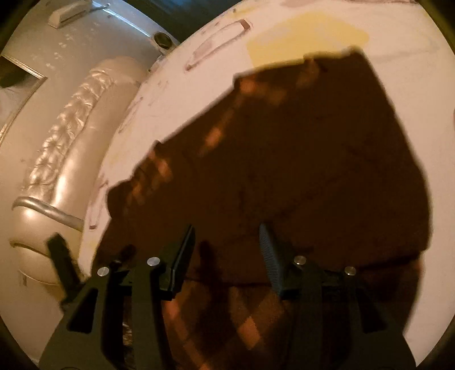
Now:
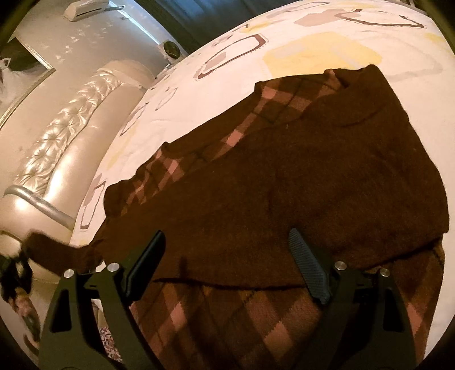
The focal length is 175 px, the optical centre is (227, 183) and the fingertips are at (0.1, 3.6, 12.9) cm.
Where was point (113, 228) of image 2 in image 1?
[118, 228]
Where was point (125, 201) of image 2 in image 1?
[125, 201]
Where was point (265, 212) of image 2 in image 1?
[237, 210]
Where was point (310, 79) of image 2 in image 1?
[288, 66]
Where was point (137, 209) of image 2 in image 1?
[136, 209]
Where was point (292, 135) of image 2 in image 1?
[266, 130]
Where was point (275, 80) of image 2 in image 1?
[253, 71]
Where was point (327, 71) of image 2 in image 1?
[307, 56]
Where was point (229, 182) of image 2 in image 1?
[207, 181]
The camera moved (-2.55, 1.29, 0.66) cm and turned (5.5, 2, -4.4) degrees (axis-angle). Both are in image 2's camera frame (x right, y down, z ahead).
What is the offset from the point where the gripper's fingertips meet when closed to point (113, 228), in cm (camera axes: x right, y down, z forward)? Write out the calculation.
Same point in image 1: (118, 228)
Lens distortion: too large to triangulate
Depth: about 25.5 cm
Right of the camera: about -20.2 cm
Down from the camera: about 8.0 cm
From the fingertips = (right, down, depth) - fingertips = (-20.2, 8.0, 25.5) - (0.1, 3.6, 12.9) = (-20.3, 4.4, 12.6) cm
Between the fingers? no
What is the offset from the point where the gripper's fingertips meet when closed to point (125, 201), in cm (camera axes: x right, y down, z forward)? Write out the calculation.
Same point in image 1: (125, 201)
Lens distortion: too large to triangulate
Depth: about 27.0 cm
Right of the camera: about -18.0 cm
Down from the camera: about 3.1 cm
From the fingertips = (right, down, depth) - fingertips = (-18.0, 3.1, 27.0) - (0.1, 3.6, 12.9) = (-18.1, -0.5, 14.1) cm
Between the fingers? no
